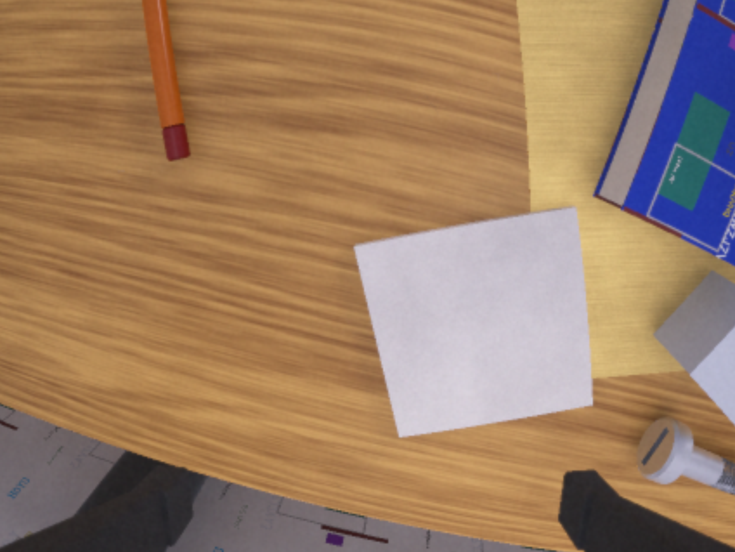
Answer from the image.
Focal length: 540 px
- Which is nearer to us in this shot, the tile near 481,320 or the cube near 728,346?
A) the tile
B) the cube
- B
- Which is nearer to us in this shot, the spot at pixel 77,330 or the spot at pixel 255,115?
A) the spot at pixel 77,330
B) the spot at pixel 255,115
- B
- Which is nearer to us in this shot, the spot at pixel 621,462 or the bolt near 676,453?
A) the spot at pixel 621,462
B) the bolt near 676,453
- B
